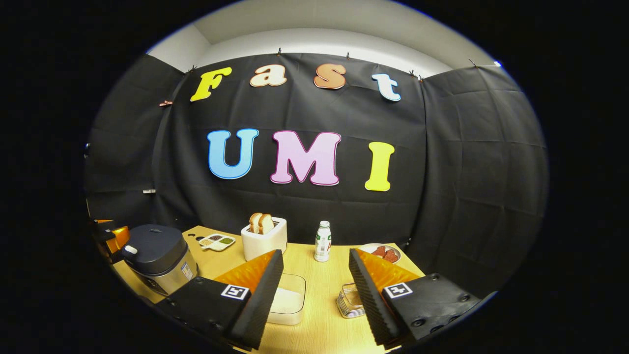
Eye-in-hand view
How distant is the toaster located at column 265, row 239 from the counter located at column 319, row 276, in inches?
9.8 inches
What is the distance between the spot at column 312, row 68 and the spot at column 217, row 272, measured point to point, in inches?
53.5 inches
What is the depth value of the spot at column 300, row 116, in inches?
32.4 inches
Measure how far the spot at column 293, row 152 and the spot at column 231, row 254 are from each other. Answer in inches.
25.6 inches
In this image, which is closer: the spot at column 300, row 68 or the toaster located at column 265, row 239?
the toaster located at column 265, row 239
